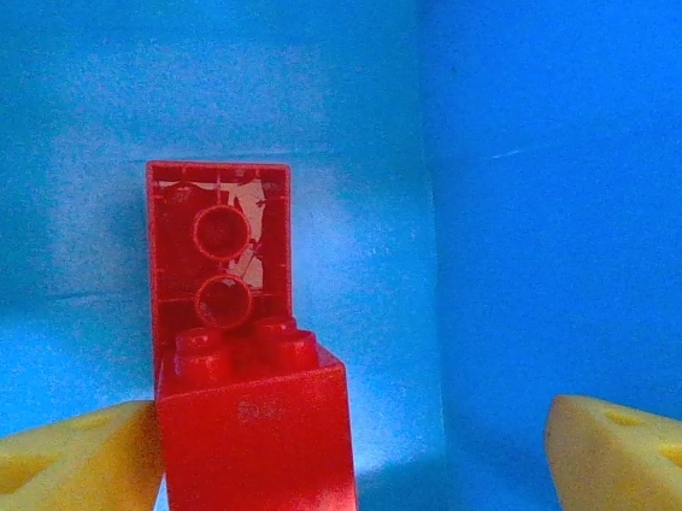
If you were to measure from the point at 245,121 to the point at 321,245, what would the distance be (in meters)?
0.04

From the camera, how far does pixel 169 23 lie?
122 mm

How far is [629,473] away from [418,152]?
10.5 centimetres

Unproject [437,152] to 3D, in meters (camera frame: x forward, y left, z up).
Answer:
(0.147, -0.030, 0.032)

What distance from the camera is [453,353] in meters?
0.15

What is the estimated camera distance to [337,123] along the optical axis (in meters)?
0.14

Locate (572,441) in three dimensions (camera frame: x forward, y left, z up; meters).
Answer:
(0.085, -0.042, -0.034)

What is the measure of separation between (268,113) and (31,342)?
0.08 meters

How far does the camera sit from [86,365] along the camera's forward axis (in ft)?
0.40

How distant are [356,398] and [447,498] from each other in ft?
0.16

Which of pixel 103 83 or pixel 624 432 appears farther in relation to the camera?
pixel 103 83

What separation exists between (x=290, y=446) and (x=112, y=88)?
96mm

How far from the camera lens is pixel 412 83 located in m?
0.15

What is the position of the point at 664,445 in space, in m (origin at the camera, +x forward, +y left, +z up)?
(0.068, -0.048, -0.028)

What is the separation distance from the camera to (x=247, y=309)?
101mm

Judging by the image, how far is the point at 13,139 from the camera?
112 millimetres

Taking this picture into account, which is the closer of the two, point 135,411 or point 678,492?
point 678,492

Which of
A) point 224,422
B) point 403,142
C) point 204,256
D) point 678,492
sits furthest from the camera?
point 403,142

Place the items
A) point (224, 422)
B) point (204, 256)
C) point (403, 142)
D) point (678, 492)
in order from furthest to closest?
point (403, 142) → point (204, 256) → point (224, 422) → point (678, 492)

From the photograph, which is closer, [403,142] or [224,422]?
[224,422]

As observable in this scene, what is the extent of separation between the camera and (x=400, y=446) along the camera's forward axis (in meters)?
0.15

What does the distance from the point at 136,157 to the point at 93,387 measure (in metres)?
0.06

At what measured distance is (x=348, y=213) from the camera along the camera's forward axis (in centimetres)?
14.1
